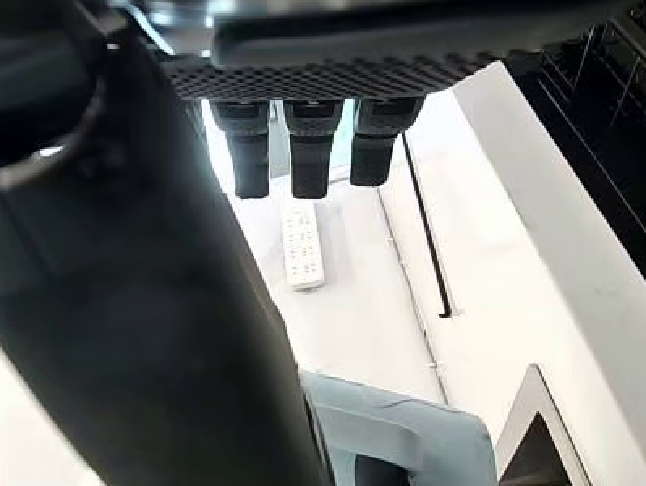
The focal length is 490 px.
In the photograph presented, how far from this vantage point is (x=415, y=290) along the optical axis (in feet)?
2.920

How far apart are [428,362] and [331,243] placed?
0.297 m

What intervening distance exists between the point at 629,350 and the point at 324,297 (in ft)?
2.262

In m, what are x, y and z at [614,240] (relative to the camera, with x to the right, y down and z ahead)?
(0.150, -0.001, 0.271)

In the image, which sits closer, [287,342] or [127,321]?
[127,321]

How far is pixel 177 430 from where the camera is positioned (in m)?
0.066

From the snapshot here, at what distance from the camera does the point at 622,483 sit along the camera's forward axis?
9.87 inches

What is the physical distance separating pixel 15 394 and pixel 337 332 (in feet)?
2.190

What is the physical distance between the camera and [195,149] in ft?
0.188

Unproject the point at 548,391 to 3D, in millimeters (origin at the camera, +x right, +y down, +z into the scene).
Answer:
(141, 94, 327)

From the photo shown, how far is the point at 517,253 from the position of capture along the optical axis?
12.64 inches

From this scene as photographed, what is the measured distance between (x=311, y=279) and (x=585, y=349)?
69.2 cm

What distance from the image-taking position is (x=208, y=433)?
0.222ft

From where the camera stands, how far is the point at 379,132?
13.9 centimetres

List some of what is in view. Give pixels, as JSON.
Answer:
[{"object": "cup", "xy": [431, 457]}]

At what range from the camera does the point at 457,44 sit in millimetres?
58

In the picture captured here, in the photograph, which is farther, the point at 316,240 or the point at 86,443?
the point at 316,240

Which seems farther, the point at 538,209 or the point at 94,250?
the point at 538,209
